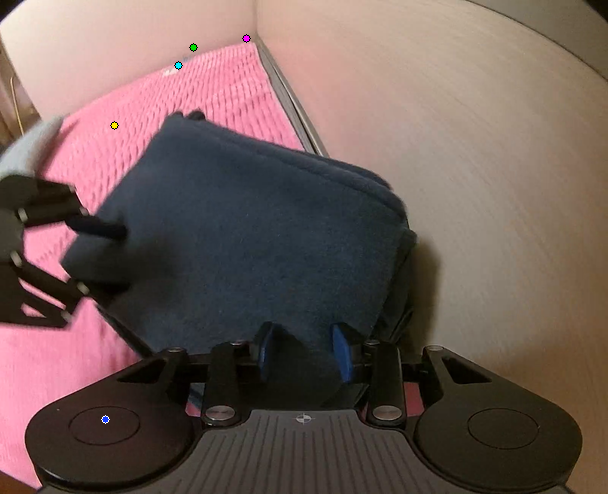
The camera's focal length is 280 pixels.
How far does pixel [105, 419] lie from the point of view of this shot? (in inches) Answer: about 1.8 inches
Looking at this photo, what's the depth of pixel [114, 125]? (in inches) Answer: about 32.2 inches
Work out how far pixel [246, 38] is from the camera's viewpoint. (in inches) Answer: about 44.3 inches
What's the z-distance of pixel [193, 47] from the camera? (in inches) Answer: about 42.3 inches
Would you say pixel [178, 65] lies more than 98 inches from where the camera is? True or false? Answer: false
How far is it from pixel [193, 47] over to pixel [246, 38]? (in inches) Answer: about 10.9 inches
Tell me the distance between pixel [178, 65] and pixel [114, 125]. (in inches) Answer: about 19.6 inches
